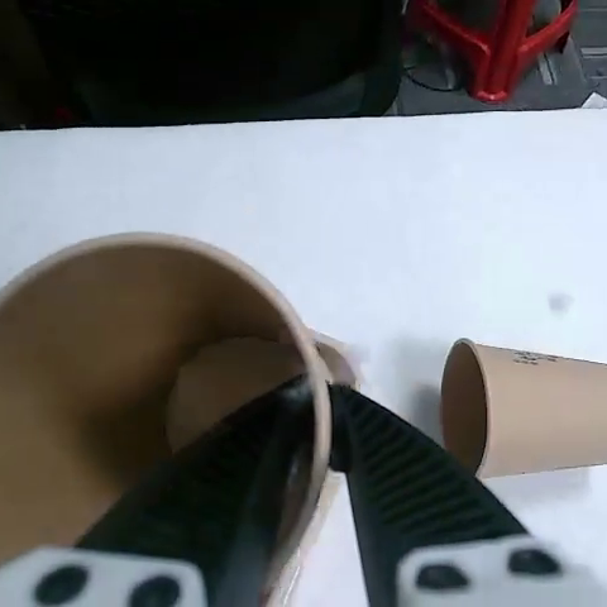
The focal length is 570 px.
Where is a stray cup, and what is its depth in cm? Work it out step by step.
Location: (543, 407)
Edges: (531, 471), (551, 356)
Apparent size = √((551 - 531)² + (471 - 356)²) = 117 px
Real size ≈ 5.8 cm
Depth = focal length × real size / apparent size = 570 × 5.8 / 117 = 28.3 cm
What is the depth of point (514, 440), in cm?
26.1
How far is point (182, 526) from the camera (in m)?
0.086
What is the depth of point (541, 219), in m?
0.377
